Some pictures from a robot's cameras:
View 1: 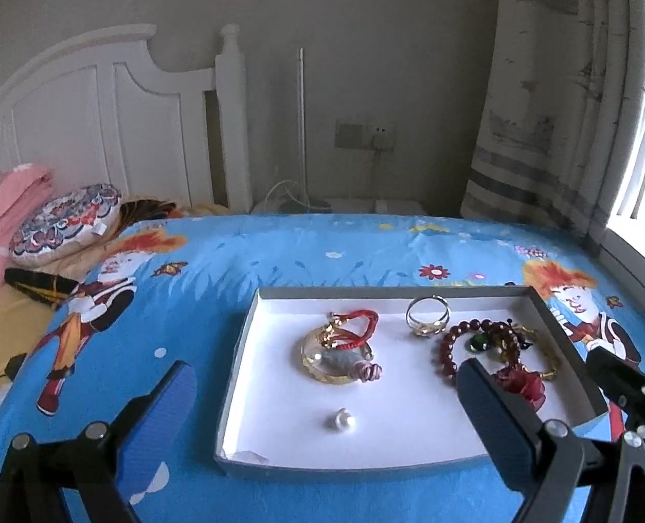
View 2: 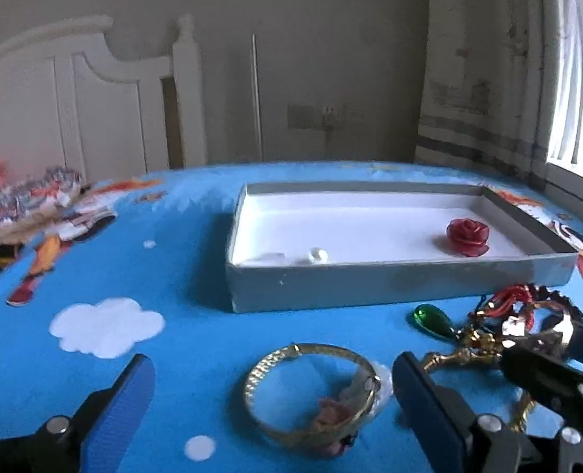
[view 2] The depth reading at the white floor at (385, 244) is 27.6 cm.
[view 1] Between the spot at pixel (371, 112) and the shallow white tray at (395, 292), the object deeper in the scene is the spot at pixel (371, 112).
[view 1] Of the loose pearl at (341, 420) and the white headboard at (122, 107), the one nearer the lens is the loose pearl.
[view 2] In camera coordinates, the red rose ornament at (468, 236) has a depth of 25.3 cm.
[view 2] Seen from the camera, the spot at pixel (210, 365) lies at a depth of 15.6 cm.
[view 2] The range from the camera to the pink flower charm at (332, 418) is 11.7 cm.
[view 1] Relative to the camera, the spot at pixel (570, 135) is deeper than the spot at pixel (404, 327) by 18.5 cm.
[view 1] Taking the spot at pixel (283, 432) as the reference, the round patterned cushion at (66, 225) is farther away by 37.2 cm.
